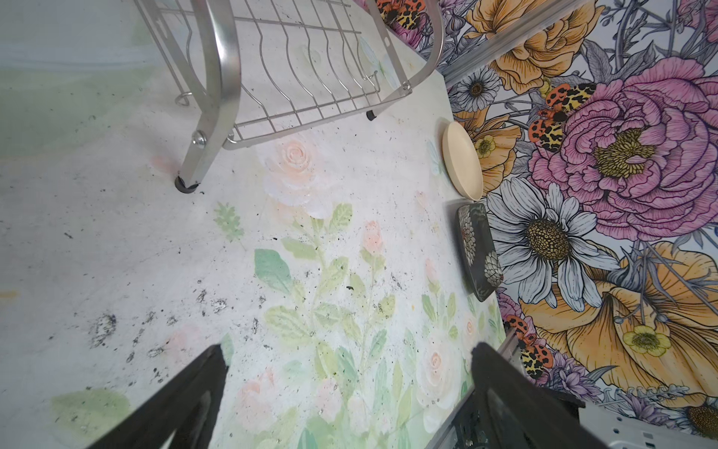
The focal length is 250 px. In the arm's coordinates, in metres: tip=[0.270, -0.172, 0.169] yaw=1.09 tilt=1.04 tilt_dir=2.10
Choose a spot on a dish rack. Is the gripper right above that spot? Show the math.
Dish rack: pixel (297, 81)
Going straight down, the gripper lands at: (214, 338)
Gap right in the image ≈ 0.052 m
Gap up in the image ≈ 0.285 m
Image right, in the arm's axes = (cos(yaw), sin(yaw)) = (cos(1.09), sin(1.09)) = (0.462, 0.887)
Image up, in the arm's axes = (-sin(yaw), cos(yaw)) = (-0.887, 0.462)
Move = gap right · image right + gap up · image up = 0.052 · (0.462, 0.887) + 0.285 · (-0.887, 0.462) = (-0.229, 0.178) m
New position = tip + move = (0.270, -0.172) + (-0.229, 0.178) = (0.041, 0.006) m
Length of the move = √((-0.229)² + 0.178²) = 0.290 m
Lined up (within 0.02 m)? 0.290 ≥ 0.02, so no
